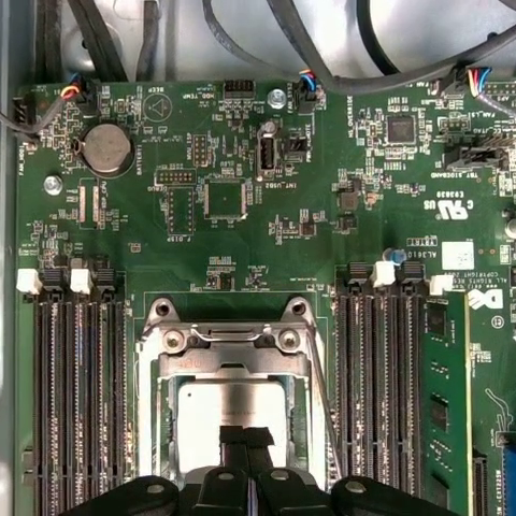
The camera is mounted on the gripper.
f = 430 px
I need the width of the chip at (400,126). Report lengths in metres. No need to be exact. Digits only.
0.01

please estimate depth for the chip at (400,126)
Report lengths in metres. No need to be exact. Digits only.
0.18

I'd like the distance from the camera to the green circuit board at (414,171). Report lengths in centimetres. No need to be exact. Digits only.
18

